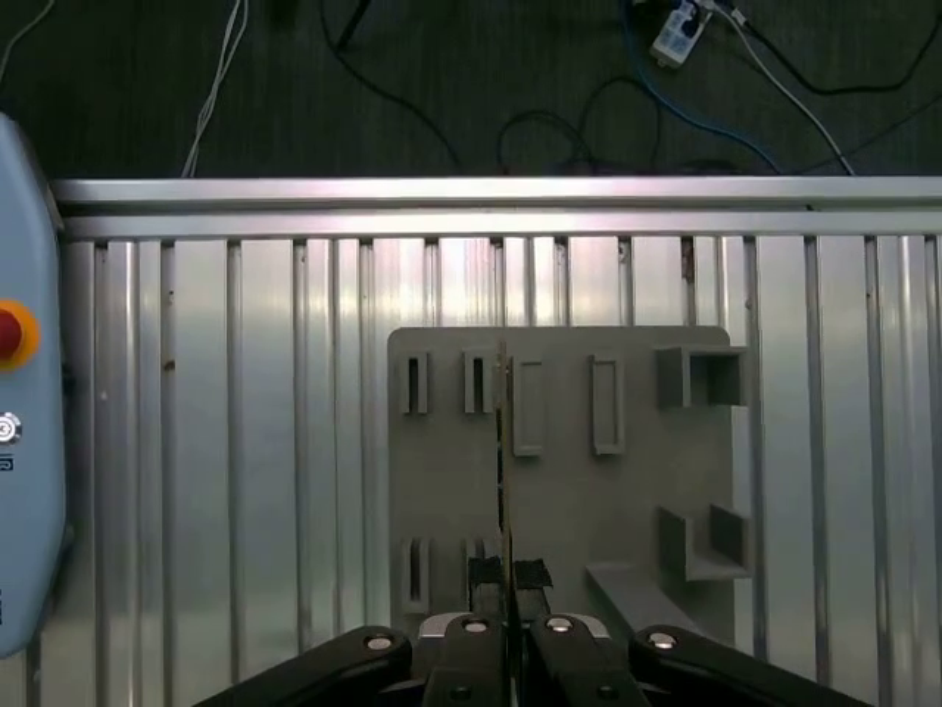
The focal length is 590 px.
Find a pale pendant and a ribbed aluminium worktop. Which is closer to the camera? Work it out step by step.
Pale pendant: at (31, 485), depth ≈ 30.6 cm
Ribbed aluminium worktop: at (221, 444), depth ≈ 34.9 cm
Comparison: 30.6 < 34.9
Closer to the camera: pale pendant
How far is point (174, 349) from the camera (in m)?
0.356
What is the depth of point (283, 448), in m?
0.350
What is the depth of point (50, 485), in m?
0.308
